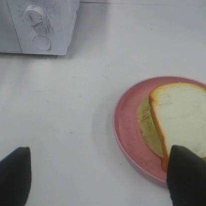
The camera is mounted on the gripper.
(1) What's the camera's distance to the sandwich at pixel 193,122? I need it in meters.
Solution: roughly 0.369 m
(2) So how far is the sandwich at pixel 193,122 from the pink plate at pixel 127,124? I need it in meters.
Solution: roughly 0.104 m
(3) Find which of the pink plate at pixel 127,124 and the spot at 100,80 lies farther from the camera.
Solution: the spot at 100,80
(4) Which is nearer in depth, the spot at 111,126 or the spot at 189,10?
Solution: the spot at 111,126
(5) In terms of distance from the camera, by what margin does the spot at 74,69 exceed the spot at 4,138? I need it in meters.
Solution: roughly 0.107 m
